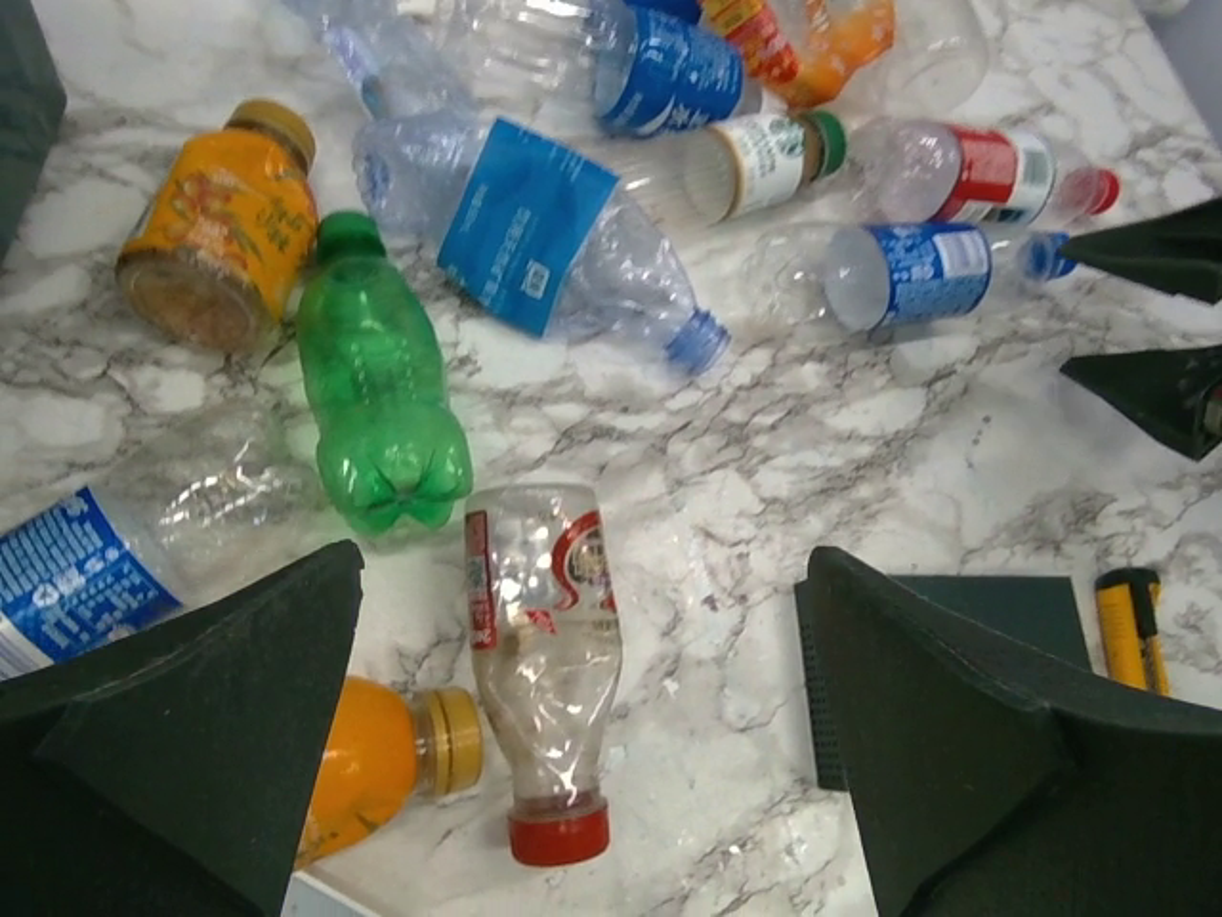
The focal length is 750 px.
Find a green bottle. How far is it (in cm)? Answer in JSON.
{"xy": [392, 447], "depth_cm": 28.5}
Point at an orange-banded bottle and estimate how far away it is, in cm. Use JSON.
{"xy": [214, 256], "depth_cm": 29.3}
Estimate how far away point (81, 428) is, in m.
0.317
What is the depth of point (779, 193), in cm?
43.3
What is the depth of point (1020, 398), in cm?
47.6
